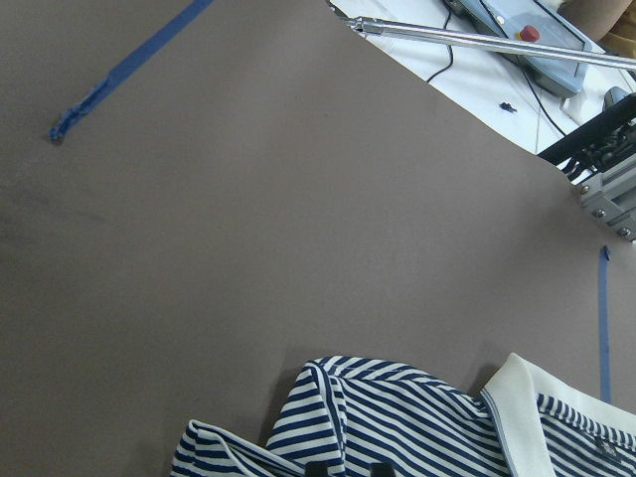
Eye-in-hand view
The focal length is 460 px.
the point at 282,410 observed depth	9.0 inches
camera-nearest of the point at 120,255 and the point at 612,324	The point at 120,255
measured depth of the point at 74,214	9.1 inches
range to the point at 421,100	16.1 inches
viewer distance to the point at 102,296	8.6 inches
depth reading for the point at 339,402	9.2 inches
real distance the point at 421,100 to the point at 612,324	9.7 inches
